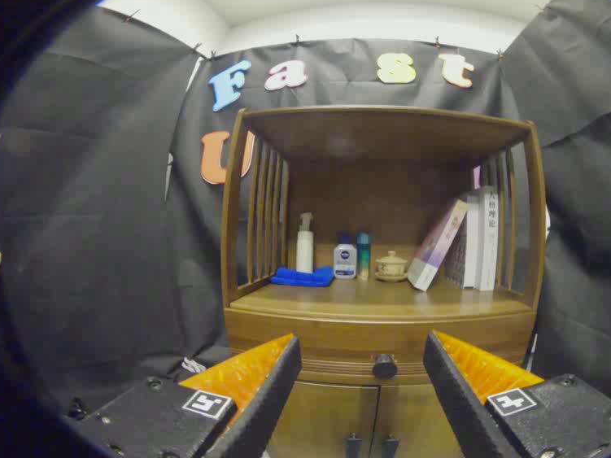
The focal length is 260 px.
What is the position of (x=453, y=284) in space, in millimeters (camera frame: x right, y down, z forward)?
(359, 159, 557)

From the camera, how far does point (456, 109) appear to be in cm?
97.5

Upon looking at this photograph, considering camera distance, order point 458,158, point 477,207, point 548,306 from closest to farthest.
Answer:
point 477,207, point 458,158, point 548,306

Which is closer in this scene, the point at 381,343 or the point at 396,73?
the point at 381,343

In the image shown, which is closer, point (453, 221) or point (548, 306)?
point (453, 221)

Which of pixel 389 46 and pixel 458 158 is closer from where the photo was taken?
pixel 458 158

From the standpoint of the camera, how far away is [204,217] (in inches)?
44.67

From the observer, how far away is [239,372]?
99 mm

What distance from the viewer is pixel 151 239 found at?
1053mm

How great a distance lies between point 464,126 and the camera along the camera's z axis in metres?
0.384

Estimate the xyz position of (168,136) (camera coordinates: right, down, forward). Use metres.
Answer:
(-0.718, -0.521, 1.103)

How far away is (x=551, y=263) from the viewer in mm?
694

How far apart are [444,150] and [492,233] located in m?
0.251

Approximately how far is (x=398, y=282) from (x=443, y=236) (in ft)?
0.602

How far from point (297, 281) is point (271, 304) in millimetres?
164

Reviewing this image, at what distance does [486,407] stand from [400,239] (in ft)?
2.221

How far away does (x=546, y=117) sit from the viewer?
24.89 inches

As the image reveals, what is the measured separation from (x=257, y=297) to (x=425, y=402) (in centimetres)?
38.6

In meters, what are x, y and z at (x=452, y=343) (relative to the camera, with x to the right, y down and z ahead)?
(0.075, 0.072, 0.111)

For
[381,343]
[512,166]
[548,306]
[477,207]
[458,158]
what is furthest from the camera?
[548,306]

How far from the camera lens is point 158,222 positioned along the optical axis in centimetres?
109.0

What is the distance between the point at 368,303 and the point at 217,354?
41.95 inches

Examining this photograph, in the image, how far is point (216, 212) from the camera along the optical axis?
44.70 inches
